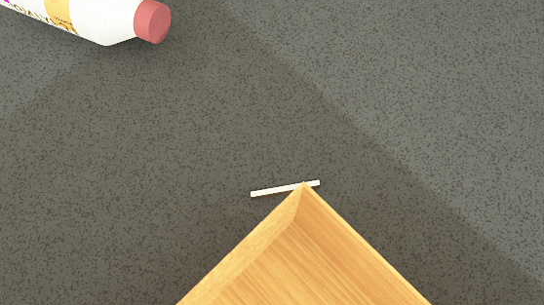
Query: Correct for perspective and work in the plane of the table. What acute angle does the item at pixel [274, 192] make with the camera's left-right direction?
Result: About 10°.
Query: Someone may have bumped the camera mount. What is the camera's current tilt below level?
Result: About 71°.
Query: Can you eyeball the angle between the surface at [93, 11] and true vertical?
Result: About 36°.
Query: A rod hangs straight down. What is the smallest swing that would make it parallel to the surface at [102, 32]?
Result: About 6°.
